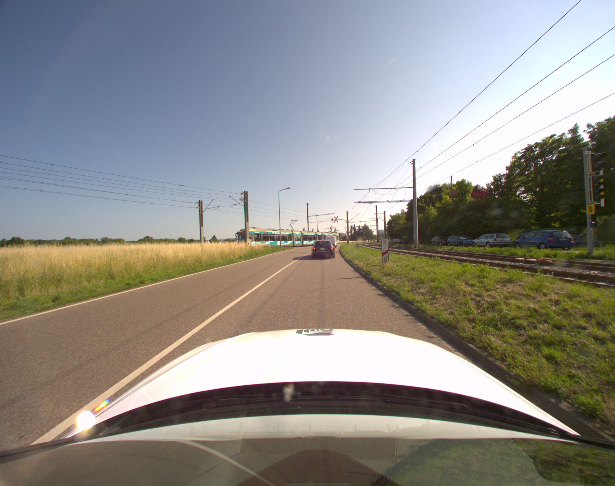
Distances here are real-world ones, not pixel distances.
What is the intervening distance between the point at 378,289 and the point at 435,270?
68.0 inches

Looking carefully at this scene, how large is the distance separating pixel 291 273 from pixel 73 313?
6.85m

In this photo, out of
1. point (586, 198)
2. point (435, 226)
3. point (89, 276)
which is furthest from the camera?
point (435, 226)

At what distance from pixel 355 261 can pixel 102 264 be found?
38.0ft

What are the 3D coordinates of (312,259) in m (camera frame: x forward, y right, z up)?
(17.40, 0.05, -1.31)

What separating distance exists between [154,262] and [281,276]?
6.54 metres

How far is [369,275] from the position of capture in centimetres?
850

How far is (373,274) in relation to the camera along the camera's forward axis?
27.8 ft

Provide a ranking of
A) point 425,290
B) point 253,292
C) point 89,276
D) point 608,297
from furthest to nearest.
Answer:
point 89,276, point 253,292, point 425,290, point 608,297

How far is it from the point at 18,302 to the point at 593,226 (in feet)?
151

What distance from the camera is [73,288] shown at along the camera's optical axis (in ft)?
24.1

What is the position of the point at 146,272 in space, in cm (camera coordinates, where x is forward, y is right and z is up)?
(1046, -751, -140)

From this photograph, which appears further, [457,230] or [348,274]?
[457,230]

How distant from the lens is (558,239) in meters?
16.6

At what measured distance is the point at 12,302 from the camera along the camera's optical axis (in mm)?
5742

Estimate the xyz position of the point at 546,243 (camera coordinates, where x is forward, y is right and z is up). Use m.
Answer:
(17.11, 17.43, -0.15)

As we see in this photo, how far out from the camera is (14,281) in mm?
6270

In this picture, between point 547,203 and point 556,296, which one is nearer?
point 556,296

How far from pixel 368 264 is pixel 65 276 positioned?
11.1 metres

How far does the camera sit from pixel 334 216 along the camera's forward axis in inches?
1887

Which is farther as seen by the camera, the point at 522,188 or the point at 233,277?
the point at 522,188

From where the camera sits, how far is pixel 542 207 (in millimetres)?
28121

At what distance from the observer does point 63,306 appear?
18.3 ft
